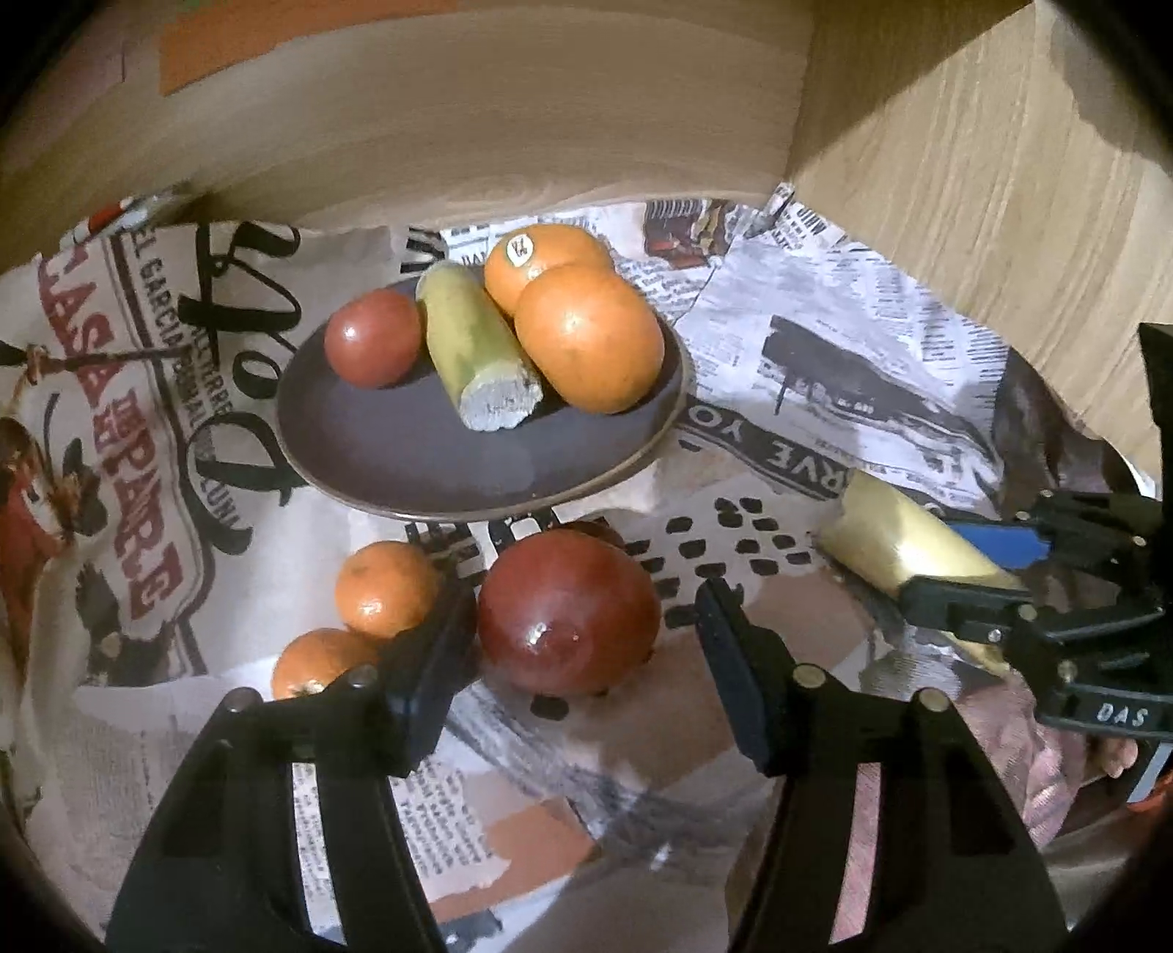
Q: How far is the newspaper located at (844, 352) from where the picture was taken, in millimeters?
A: 251 millimeters
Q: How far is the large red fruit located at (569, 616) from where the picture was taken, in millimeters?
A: 101 millimeters
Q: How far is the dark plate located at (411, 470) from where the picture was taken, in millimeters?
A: 162 millimeters
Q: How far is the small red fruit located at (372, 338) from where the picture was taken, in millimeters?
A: 169 millimeters
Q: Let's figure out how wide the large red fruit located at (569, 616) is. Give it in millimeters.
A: 47 millimeters
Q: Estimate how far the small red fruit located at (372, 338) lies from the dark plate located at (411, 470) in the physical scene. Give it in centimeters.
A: 6.1 centimeters
